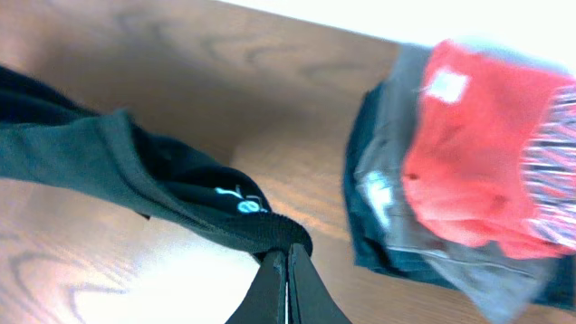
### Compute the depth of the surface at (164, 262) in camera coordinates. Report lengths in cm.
~44.2 cm

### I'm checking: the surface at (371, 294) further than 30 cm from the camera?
Yes

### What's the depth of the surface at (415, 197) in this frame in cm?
~31.9 cm

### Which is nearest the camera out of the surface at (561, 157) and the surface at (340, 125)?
The surface at (561, 157)

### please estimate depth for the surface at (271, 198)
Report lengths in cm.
~45.2 cm

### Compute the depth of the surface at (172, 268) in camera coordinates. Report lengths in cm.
~43.9 cm

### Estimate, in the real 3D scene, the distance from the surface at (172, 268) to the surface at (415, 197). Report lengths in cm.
~35.5 cm

